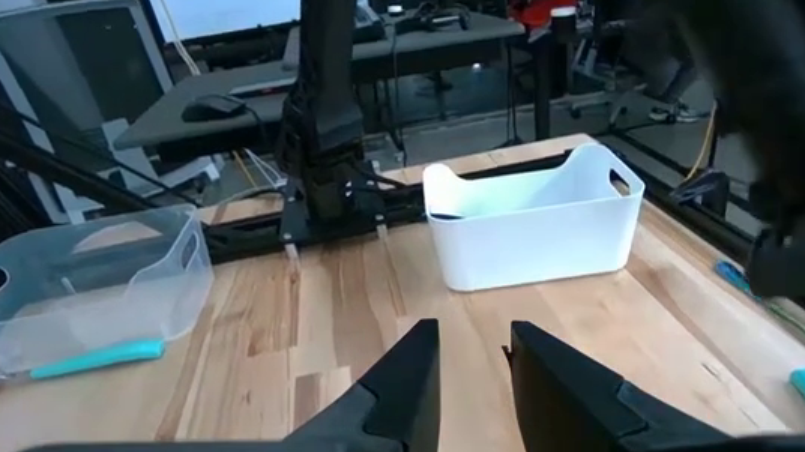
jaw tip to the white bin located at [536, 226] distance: 13 in.
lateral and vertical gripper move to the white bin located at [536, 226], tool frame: 3 in right, 3 in down.
